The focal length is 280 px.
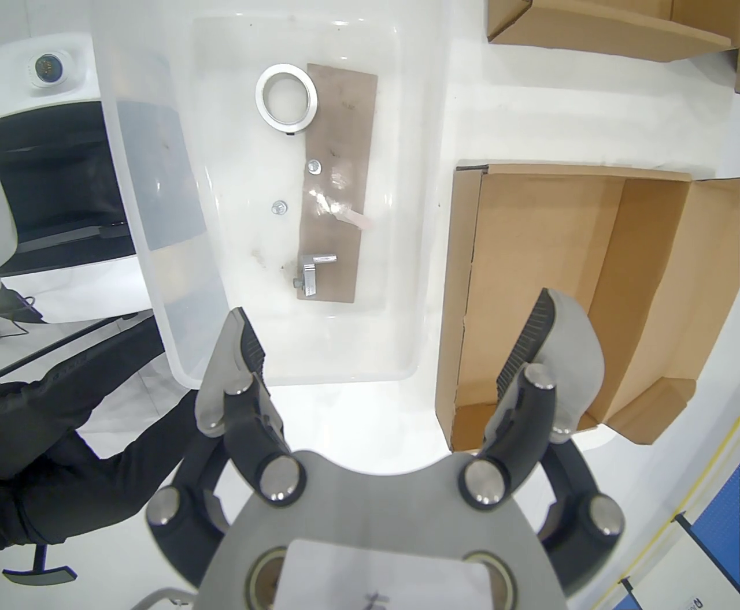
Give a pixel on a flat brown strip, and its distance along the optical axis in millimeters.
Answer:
(338, 144), 249 millimeters

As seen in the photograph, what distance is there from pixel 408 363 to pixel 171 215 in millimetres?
223

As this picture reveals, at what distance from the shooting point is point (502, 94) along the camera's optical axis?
0.252 metres

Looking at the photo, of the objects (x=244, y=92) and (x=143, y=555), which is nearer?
(x=244, y=92)

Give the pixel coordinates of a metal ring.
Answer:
(287, 97)

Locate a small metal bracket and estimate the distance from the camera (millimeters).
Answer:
(311, 272), 287 millimeters

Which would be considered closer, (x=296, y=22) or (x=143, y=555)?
(x=296, y=22)

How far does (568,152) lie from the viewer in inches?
11.16

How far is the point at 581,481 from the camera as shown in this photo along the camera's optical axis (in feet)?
0.232

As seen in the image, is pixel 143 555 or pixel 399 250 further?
pixel 143 555

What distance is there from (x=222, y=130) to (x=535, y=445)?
0.297 m

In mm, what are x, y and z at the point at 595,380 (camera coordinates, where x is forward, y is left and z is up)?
(81, -64, -27)

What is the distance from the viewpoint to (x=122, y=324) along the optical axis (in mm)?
901

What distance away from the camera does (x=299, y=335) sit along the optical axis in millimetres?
318

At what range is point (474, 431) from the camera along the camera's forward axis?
355mm

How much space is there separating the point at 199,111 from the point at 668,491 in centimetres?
384.9

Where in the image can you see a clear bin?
(173,276)

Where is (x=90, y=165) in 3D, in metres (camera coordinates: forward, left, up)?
(0.503, 0.593, 0.255)

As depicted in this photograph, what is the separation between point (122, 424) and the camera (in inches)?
44.45

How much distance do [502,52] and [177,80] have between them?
0.913 ft

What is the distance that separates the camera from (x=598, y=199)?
0.988ft
